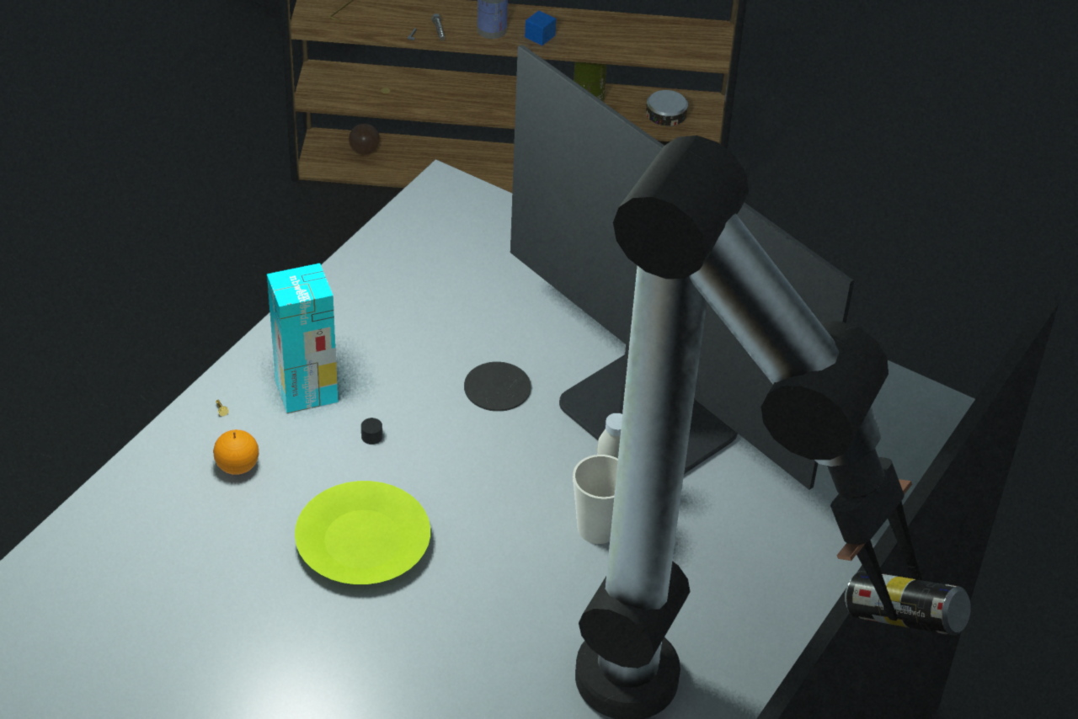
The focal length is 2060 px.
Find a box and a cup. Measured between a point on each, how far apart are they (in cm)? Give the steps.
Box: pixel (303, 338), depth ≈ 281.4 cm
Cup: pixel (595, 497), depth ≈ 267.7 cm
Gap across the image ≈ 44.6 cm
Depth gap = 281.4 − 267.7 = 13.7 cm
Distance = √(gap across the image² + depth gap²) = √(44.6² + 13.7²) = 46.7 cm
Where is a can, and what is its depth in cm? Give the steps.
Location: (910, 604)
Edge pixels: (846, 592), (970, 613)
Size in pixels = √((970 − 846)² + (613 − 592)²) = 126 px
Actual size ≈ 13.9 cm
Depth = focal length × actual size / size in pixels = 2060 × 13.9 / 126 = 227.3 cm
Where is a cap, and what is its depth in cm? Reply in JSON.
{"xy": [371, 431], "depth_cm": 285.7}
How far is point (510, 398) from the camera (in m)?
2.938
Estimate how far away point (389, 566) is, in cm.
270.6
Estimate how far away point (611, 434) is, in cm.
273.2
